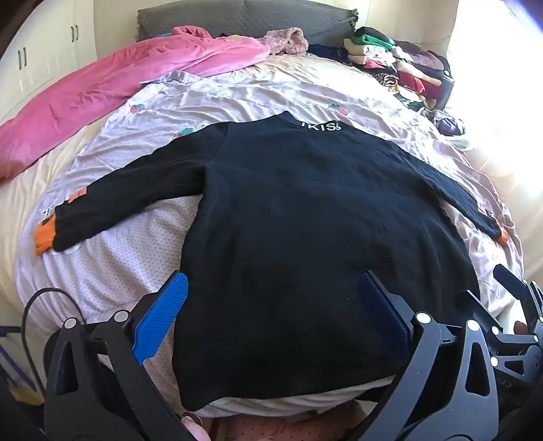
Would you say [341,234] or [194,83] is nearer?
[341,234]

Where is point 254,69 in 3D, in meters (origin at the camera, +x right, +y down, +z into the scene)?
(-0.079, -0.712, 0.827)

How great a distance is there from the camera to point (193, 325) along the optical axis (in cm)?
16.3

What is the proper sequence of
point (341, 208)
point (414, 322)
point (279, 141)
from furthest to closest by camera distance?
point (279, 141), point (341, 208), point (414, 322)

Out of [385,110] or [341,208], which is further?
[385,110]

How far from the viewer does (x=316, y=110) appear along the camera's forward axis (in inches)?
18.48

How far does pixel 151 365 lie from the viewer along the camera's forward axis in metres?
0.14

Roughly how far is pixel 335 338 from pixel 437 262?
0.19 metres

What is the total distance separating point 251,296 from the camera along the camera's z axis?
7.34 inches

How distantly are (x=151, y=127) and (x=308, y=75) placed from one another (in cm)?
78.9

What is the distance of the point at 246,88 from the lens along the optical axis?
1.613ft

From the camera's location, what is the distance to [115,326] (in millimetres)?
58

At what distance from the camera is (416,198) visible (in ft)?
0.98

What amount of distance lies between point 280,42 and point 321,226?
161.6cm

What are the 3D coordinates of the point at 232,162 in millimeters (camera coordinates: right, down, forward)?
(-57, -80, 297)

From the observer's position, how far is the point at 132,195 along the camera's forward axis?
0.812ft

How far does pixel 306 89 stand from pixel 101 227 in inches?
25.93
